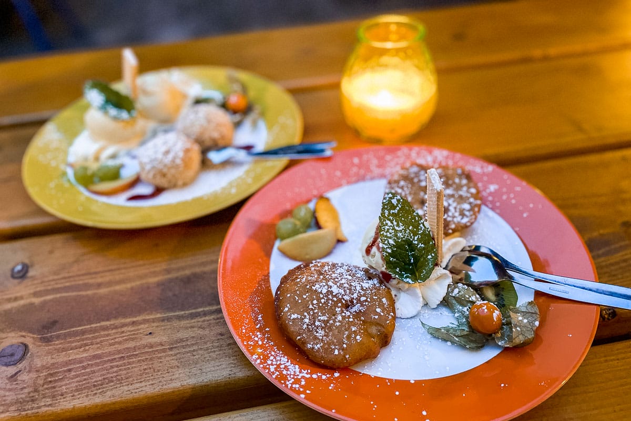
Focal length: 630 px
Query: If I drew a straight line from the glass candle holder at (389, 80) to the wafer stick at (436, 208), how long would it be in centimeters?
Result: 21.5
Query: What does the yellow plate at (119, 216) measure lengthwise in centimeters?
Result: 25.6
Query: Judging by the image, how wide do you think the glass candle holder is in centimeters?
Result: 8.8
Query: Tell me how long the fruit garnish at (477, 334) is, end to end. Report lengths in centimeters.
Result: 7.5
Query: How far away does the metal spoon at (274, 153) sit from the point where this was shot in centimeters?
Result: 57.8
